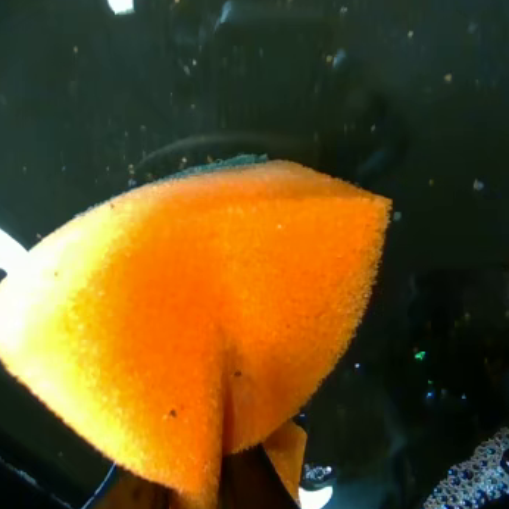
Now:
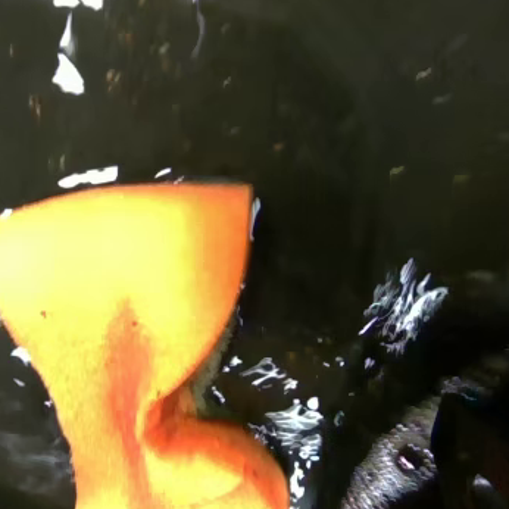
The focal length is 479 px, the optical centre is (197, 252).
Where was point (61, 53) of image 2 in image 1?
out of view
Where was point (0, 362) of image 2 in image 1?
hidden
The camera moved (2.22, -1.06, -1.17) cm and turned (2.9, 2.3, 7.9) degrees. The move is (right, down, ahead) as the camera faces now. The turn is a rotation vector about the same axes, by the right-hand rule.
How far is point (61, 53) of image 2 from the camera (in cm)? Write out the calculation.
In image 1: out of view, so can't triangulate
Depth ≈ 10.2 cm
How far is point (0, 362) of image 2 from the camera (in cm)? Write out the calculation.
In image 1: hidden, so can't triangulate
Depth ≈ 12.4 cm
